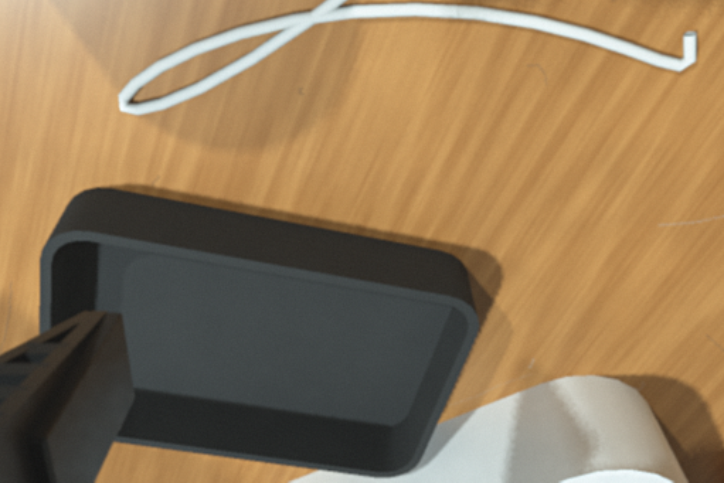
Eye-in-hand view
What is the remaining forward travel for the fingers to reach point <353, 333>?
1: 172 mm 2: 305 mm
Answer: 1: 172 mm
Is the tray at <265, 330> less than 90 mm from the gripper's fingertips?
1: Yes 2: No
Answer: 2: No
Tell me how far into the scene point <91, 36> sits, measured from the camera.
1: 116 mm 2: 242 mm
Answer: 2: 242 mm
